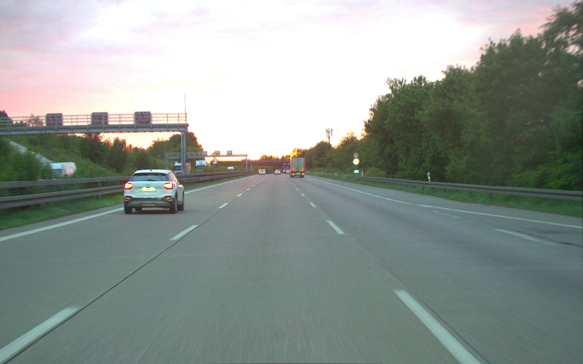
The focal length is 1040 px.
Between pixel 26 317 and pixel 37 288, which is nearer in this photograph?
pixel 26 317

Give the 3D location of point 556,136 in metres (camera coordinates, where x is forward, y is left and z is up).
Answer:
(55.43, -14.20, 2.23)

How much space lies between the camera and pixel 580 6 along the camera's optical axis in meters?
49.2

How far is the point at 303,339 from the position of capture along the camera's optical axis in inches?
370

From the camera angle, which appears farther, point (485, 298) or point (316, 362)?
point (485, 298)

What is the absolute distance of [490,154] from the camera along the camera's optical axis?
70.3 meters

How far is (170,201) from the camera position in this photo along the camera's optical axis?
3269 centimetres

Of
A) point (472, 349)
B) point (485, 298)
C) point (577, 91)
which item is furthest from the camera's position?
point (577, 91)

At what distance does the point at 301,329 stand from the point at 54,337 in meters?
2.31

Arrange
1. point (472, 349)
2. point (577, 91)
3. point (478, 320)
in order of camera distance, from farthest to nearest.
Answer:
point (577, 91) → point (478, 320) → point (472, 349)

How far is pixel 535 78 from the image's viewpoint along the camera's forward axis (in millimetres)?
56538

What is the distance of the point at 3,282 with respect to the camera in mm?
14162

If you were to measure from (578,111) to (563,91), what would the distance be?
7.76 metres

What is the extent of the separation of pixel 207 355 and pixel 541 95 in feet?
164

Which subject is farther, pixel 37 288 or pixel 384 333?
pixel 37 288

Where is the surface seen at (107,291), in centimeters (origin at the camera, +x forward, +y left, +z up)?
(1313, 230, -142)

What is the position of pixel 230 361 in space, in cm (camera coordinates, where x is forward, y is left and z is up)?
(829, 47, -145)

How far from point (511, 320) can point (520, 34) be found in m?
49.8

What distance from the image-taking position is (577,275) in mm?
15136

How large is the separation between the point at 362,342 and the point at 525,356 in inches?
55.5

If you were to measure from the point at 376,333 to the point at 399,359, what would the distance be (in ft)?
4.32

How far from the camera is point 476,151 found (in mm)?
70967

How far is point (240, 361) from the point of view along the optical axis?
8.37 meters
